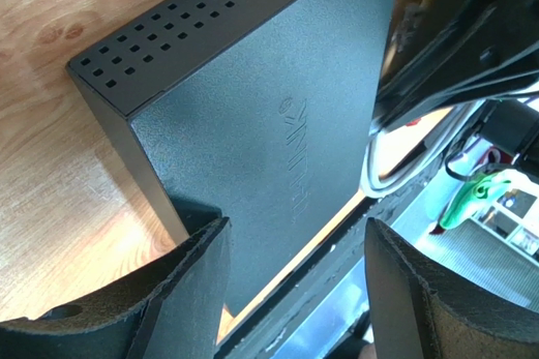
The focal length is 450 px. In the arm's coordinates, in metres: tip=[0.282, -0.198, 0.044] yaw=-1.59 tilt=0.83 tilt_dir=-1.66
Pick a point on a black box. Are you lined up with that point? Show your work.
Black box: at (230, 85)
Where the gripper would land if lowered vertically: (250, 192)
Offset right in the image ≈ -0.002 m
Offset up in the image ≈ 0.053 m
Image right, in the arm's axes = (cos(yaw), sin(yaw)) = (cos(-1.59), sin(-1.59)) = (-0.019, -1.000)
Image up, in the arm's axes = (-sin(yaw), cos(yaw)) = (1.000, -0.019)
Move = offset right · image right + offset up · image up = -0.002 · (-0.019, -1.000) + 0.053 · (1.000, -0.019) = (0.053, 0.001) m
New position = tip + move = (0.282, -0.198) + (0.053, 0.001) = (0.335, -0.197) m
Distance to move = √(0.053² + 0.001²) = 0.053 m
Lined up (within 0.02 m)? 0.053 ≥ 0.02, so no
